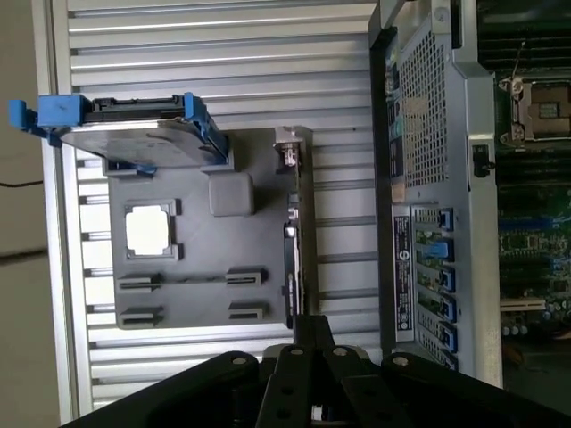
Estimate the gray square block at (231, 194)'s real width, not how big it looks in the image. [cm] Close to 2.8 centimeters.
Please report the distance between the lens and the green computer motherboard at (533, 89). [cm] It's roughly 35.5 centimeters from the lens.
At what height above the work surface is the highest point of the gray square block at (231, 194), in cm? It reaches 14.5 centimeters.
